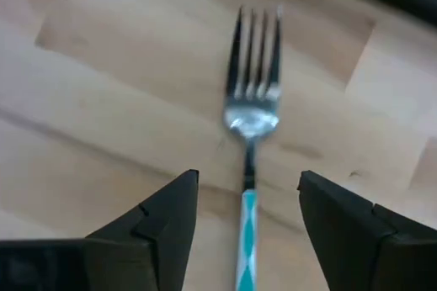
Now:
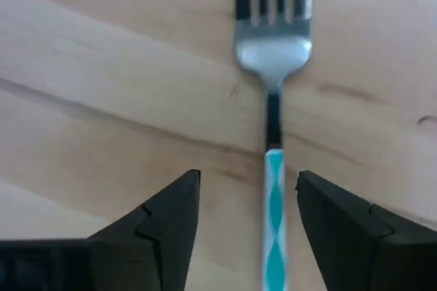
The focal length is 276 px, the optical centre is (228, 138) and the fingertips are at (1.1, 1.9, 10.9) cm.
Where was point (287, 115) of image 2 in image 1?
[259, 165]
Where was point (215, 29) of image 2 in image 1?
[209, 98]
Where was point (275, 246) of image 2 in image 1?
[247, 271]
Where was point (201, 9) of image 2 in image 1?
[200, 83]
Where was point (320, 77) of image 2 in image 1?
[283, 139]
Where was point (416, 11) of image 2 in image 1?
[347, 101]
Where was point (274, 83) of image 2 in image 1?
[251, 139]
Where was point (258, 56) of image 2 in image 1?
[240, 120]
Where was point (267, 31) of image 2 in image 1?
[248, 103]
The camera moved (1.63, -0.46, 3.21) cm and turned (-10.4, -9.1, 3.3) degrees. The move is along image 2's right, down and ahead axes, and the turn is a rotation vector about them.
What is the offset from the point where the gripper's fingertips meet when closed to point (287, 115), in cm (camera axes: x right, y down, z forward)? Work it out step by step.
In image 1: (259, 165)
Lens distortion: small
Corrected for the turn = (259, 165) rotated by (10.4, 9.1, -3.3) degrees = (305, 112)
Shift in x = 305 - 287 = 18 px
Pixels from centre = 305 - 228 = 77 px
Depth = (focal length · move right - pixels from centre · move ahead) / shift = (276 · 1.63 - 77 · 3.21) / 18 = (449.88 - 247.17) / 18 = 202.71 / 18 = 11.3 cm
Right of the camera = (x - centre x) · depth / focal length = (287 - 228) · 11.3 / 276 = 2.4 cm
Down from the camera = (y - centre y) · depth / focal length = (115 - 138) · 11.3 / 276 = -0.9 cm
From the fingertips = (right, down, depth) - fingertips = (2.4, -0.9, 11.3) - (1.1, 1.9, 10.9) = (1.3, -2.8, 0.4) cm
Would closing now pinch that exact spot? no
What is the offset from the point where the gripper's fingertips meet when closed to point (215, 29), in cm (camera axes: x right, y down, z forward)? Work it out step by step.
In image 1: (209, 98)
Lens distortion: small
Corrected for the turn = (209, 98) rotated by (10.4, 9.1, -3.3) degrees = (249, 45)
Shift in x = 249 - 215 = 34 px
Pixels from centre = 249 - 228 = 21 px
Depth = (focal length · move right - pixels from centre · move ahead) / shift = (276 · 1.63 - 21 · 3.21) / 34 = (449.88 - 67.41) / 34 = 382.47 / 34 = 11.2 cm
Right of the camera = (x - centre x) · depth / focal length = (215 - 228) · 11.2 / 276 = -0.5 cm
Down from the camera = (y - centre y) · depth / focal length = (29 - 138) · 11.2 / 276 = -4.4 cm
From the fingertips = (right, down, depth) - fingertips = (-0.5, -4.4, 11.2) - (1.1, 1.9, 10.9) = (-1.6, -6.3, 0.3) cm
Would closing now pinch that exact spot? no
